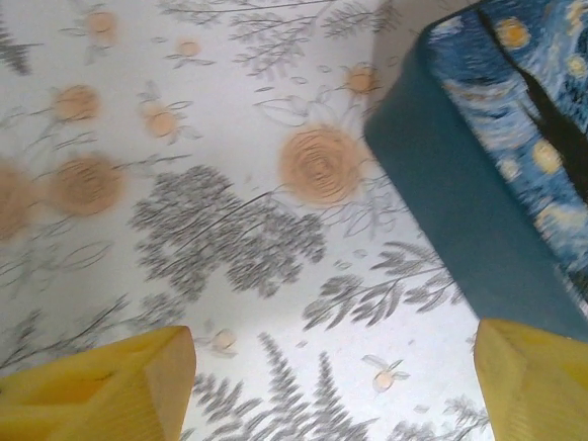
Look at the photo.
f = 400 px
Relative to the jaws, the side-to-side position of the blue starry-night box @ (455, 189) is 47 mm right.
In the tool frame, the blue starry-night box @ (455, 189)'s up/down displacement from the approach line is 9 mm up.
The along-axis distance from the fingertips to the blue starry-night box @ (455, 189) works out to 68 mm.
